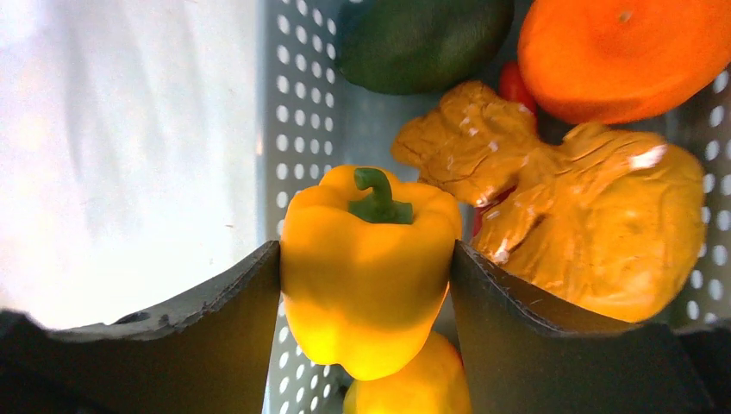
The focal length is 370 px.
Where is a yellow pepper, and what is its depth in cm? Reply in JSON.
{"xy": [366, 243], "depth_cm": 12.4}
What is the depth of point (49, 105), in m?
0.374
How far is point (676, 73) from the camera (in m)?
0.141
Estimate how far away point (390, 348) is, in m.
0.138
